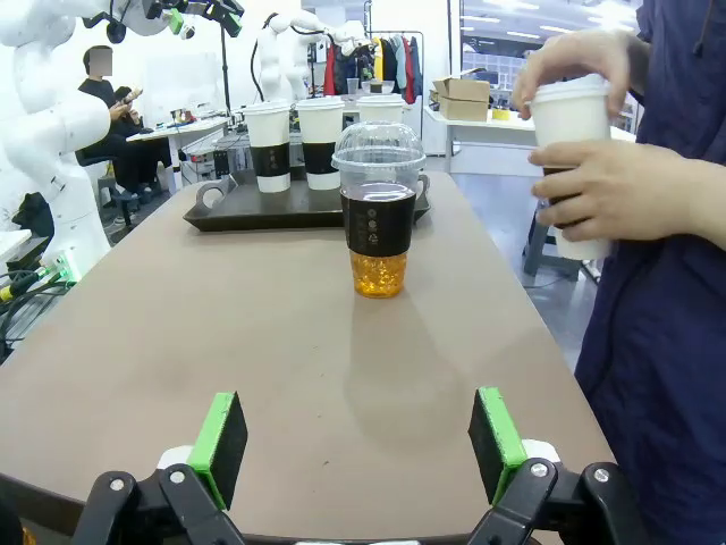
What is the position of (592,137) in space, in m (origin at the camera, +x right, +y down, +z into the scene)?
(0.182, -0.116, 0.279)

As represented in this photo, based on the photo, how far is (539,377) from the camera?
1.052ft

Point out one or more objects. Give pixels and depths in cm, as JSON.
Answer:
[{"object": "wrists", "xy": [665, 195], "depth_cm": 22.8}]

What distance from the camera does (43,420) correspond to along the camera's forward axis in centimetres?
27.1

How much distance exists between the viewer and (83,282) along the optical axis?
1.605 ft

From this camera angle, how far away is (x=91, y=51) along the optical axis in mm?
2023

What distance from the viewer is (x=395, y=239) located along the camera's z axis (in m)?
0.397

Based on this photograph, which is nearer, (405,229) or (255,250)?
(405,229)

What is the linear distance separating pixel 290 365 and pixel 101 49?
115.28 inches

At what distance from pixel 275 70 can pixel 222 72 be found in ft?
1.487

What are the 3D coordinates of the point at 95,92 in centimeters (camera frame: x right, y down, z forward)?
(-182.8, -130.0, 216.1)

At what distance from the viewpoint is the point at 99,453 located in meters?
0.250

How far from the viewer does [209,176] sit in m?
2.956

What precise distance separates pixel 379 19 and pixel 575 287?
377.1cm

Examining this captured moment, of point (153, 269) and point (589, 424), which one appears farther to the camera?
point (153, 269)

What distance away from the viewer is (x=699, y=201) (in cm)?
20.9

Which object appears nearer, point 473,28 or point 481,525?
point 481,525

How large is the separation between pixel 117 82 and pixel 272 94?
1308 mm
